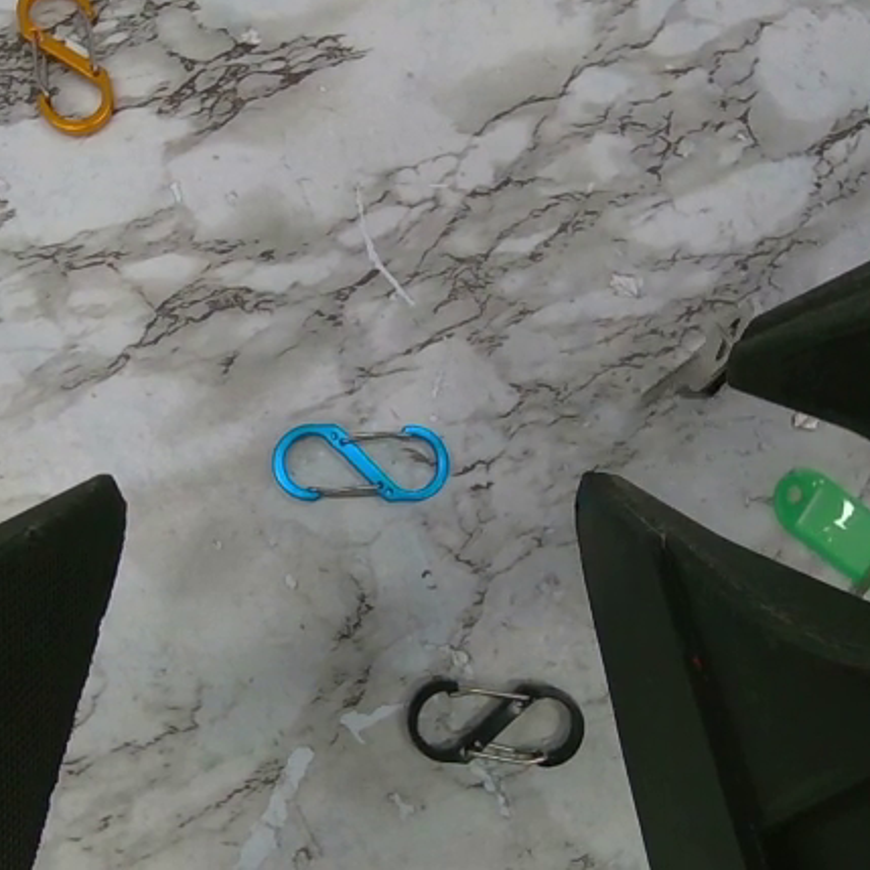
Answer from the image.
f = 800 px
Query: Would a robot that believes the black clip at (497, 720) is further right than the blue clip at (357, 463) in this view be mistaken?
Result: No
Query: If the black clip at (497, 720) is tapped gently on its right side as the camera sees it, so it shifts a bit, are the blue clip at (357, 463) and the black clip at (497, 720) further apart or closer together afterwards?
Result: Closer together
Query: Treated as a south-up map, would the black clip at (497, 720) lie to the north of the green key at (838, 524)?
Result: Yes
